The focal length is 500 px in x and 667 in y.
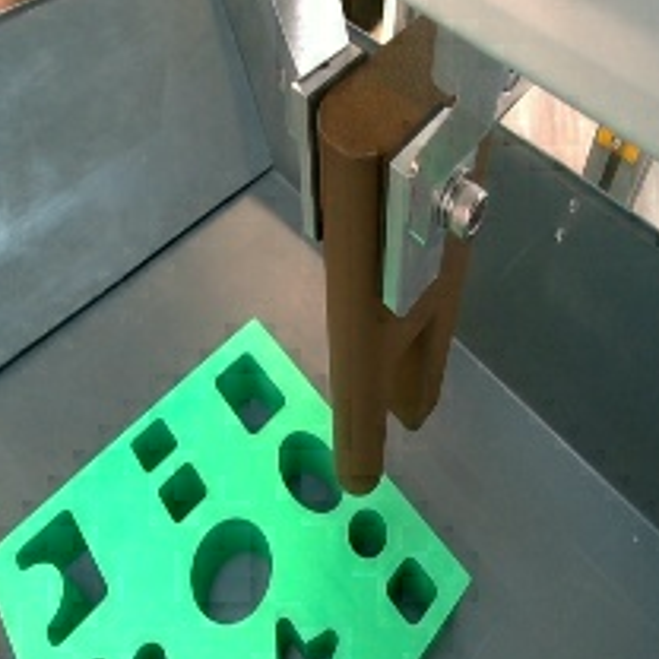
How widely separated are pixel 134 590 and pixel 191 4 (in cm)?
42.9

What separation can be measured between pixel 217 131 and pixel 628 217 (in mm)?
406

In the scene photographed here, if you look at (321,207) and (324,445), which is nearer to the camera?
(321,207)

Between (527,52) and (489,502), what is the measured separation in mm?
361

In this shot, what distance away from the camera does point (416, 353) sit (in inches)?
8.15

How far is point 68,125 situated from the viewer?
1.533ft

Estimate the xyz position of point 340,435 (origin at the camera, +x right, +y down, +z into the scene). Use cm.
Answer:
(0.5, 3.2, 19.6)

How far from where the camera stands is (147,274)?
514mm

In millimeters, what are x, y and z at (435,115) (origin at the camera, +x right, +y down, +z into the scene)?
(26, -40, 123)

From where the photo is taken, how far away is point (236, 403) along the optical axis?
42.4 cm

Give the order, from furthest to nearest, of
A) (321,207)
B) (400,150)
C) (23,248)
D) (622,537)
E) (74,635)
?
(23,248), (622,537), (74,635), (321,207), (400,150)

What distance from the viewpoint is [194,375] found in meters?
0.39

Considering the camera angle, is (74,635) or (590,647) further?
(590,647)

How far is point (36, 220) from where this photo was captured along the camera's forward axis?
18.13 inches

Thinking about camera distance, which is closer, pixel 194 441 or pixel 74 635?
pixel 74 635

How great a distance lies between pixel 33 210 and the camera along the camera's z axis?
1.505ft

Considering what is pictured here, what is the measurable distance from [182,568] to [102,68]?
0.36 meters

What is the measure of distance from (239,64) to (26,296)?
0.925 feet

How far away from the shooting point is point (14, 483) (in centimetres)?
40.5

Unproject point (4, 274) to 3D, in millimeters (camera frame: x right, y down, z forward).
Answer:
(-293, -37, 451)

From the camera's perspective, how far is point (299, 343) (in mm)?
469

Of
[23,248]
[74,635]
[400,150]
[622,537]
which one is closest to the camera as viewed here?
[400,150]

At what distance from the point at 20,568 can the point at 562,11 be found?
0.38 m
